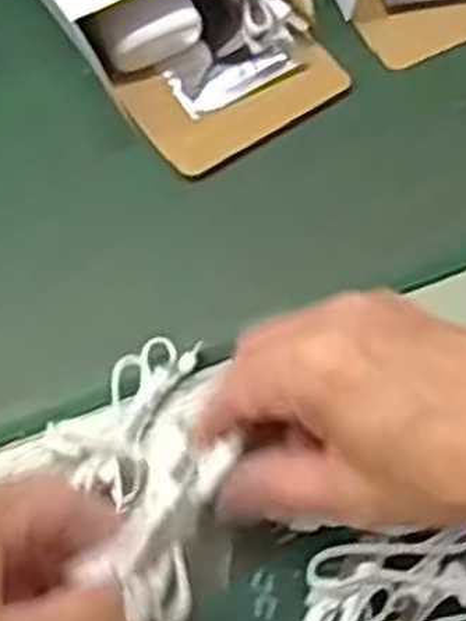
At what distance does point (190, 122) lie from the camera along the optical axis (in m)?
0.45

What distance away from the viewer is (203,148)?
44.6cm

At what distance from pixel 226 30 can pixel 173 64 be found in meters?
0.03

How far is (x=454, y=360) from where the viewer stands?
0.30m

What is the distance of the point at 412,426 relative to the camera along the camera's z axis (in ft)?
0.95

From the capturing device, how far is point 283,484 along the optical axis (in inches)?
12.87

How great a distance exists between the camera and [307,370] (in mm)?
301

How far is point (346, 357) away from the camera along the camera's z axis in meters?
0.30

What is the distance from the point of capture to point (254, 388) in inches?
12.59

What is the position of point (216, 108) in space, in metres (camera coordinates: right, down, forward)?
(-0.007, -0.092, 0.454)

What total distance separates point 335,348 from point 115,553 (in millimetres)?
96

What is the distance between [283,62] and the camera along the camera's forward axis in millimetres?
460

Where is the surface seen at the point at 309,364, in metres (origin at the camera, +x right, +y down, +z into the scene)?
(0.023, 0.016, 0.301)

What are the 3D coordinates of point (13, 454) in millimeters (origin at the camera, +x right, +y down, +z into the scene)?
(-81, 53, 383)
